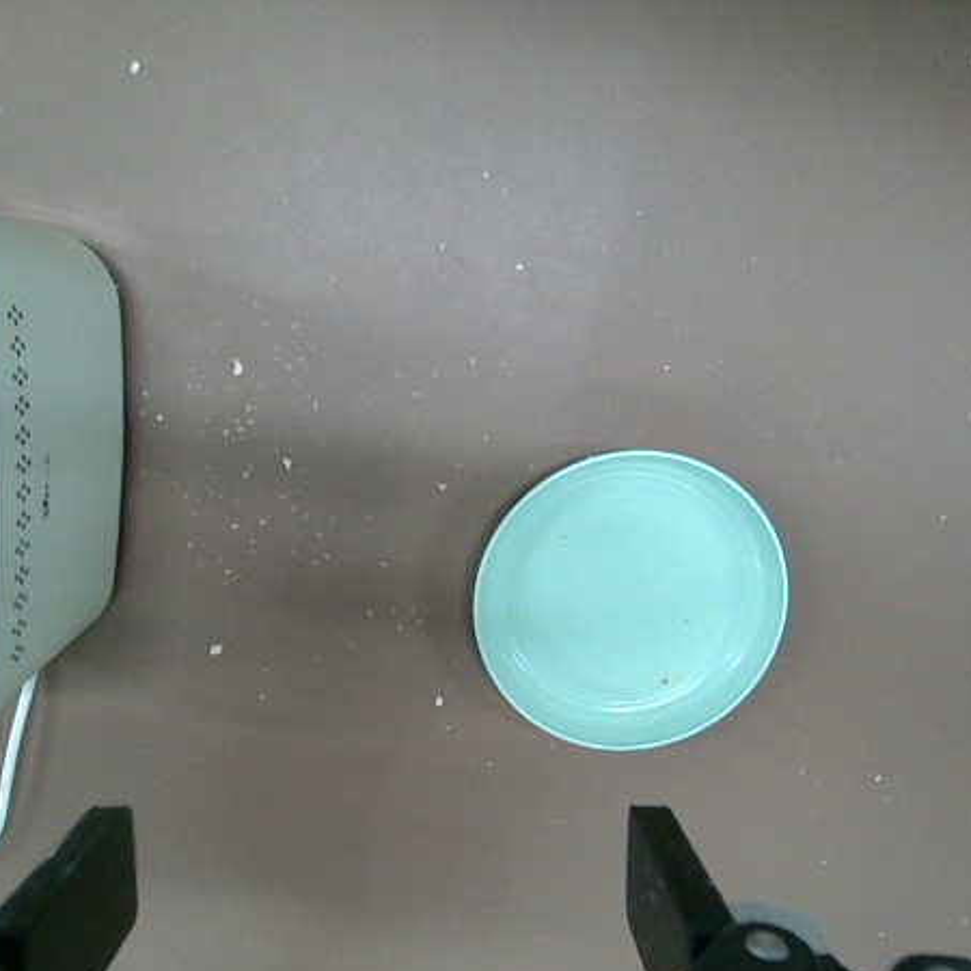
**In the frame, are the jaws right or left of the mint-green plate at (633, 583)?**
left

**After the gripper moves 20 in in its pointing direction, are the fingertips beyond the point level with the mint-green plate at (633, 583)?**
Yes.

